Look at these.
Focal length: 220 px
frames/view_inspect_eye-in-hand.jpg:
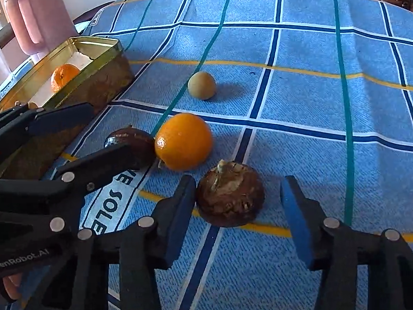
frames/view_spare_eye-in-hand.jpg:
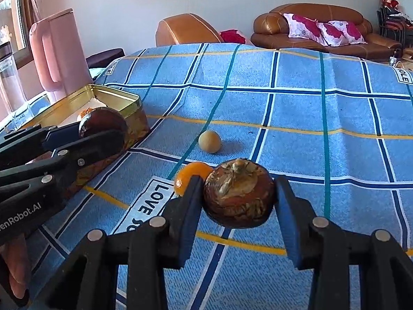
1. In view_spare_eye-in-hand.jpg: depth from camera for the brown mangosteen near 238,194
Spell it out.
ten centimetres
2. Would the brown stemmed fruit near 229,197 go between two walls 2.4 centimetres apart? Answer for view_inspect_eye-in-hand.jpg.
nope
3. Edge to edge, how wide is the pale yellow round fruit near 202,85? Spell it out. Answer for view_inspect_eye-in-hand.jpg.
three centimetres
